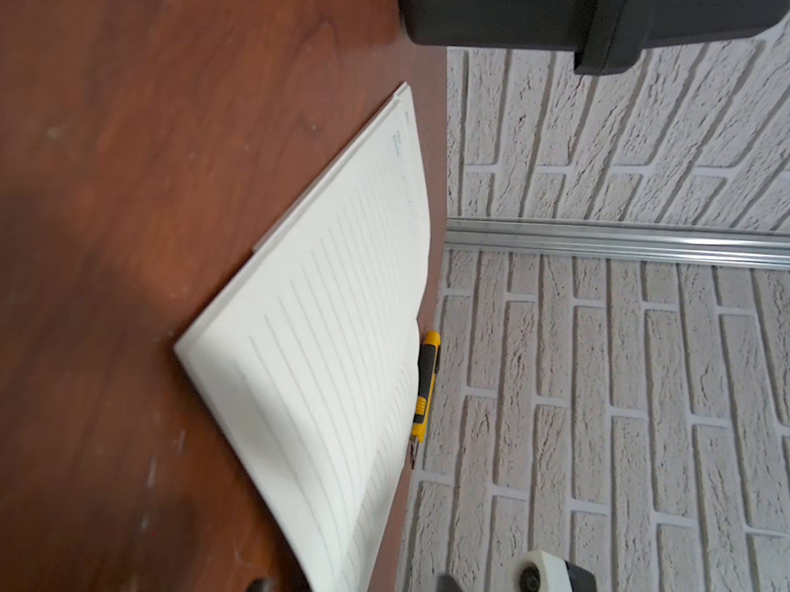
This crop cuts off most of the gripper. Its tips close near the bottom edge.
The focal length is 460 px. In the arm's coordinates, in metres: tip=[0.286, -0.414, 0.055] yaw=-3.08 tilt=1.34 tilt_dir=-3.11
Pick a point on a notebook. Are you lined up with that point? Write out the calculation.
Notebook: pixel (300, 346)
Spot straight below the gripper: (201, 555)
Gap right in the image ≈ 0.052 m
Gap up in the image ≈ 0.022 m
Image right, in the arm's axes = (cos(yaw), sin(yaw)) = (cos(-3.08), sin(-3.08)) = (-0.998, -0.062)
Image up, in the arm's axes = (-sin(yaw), cos(yaw)) = (0.062, -0.998)
Move = gap right * image right + gap up * image up = 0.052 * (-0.998, -0.062) + 0.022 * (0.062, -0.998) = (-0.051, -0.025) m
Goal = tip + move = (0.286, -0.414) + (-0.051, -0.025) = (0.235, -0.439) m
Distance to move = sqrt((-0.051)^2 + (-0.025)^2) = 0.057 m
Lined up (within 0.02 m)? 0.057 >= 0.02, so no
